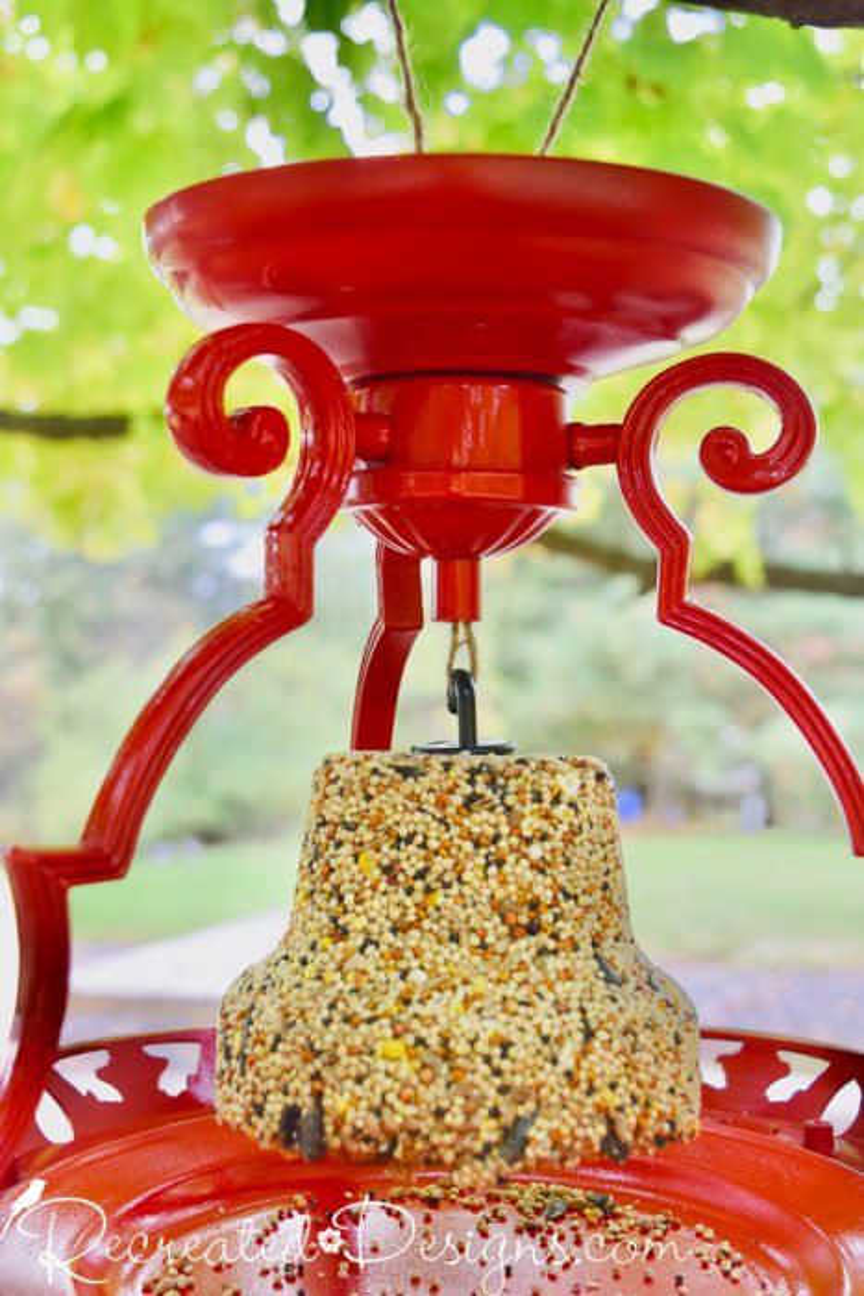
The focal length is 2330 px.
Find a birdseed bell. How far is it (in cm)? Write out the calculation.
Position in the image: (461, 978)
Edges: (246, 971), (683, 993)
Size in pixels = sqrt((683 - 246)^2 + (993 - 971)^2) = 438 px
Real size: about 9.9 cm
Depth = focal length * real size / size in pixels = 2330 * 9.9 / 438 = 52.7 cm
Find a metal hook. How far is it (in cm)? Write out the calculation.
Position in the image: (465, 721)
Edges: (457, 669), (470, 752)
Size in pixels = sqrt((470 - 457)^2 + (752 - 669)^2) = 84 px
Real size: about 2.1 cm
Depth = focal length * real size / size in pixels = 2330 * 2.1 / 84 = 58.2 cm
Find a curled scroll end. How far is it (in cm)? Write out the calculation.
Position in the image: (209, 415)
Edges: (206, 337), (243, 476)
Size in pixels = sqrt((243 - 206)^2 + (476 - 337)^2) = 144 px
Real size: about 3.2 cm
Depth = focal length * real size / size in pixels = 2330 * 3.2 / 144 = 51.8 cm
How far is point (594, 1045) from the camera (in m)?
0.514
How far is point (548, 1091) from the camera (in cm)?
50.5
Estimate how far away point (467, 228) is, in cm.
51.4
